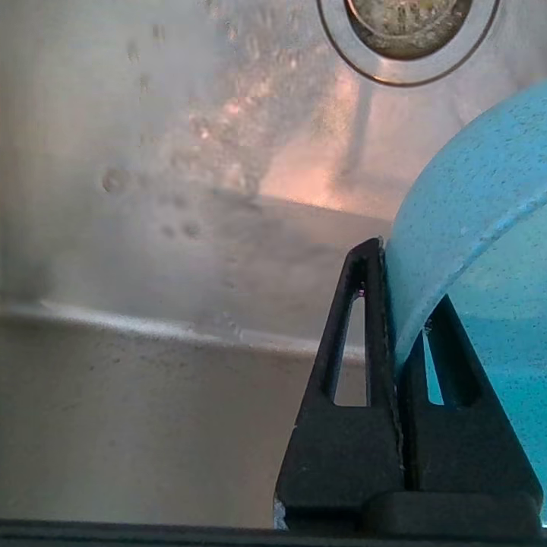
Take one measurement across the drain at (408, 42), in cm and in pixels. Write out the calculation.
Actual size ~ 9.7 cm
Endpoints: (332, 42), (479, 42)
Apparent size = 479 - 332 = 147 px
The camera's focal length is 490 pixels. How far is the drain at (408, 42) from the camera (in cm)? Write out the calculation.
Depth = focal length * actual size / apparent size = 490 * 9.7 / 147 = 32.3 cm
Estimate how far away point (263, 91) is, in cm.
31.1
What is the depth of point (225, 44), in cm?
29.4
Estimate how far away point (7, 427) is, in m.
0.276
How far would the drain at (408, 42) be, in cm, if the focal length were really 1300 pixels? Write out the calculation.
Depth = focal length * actual size / apparent size = 1300 * 9.7 / 147 = 85.8 cm
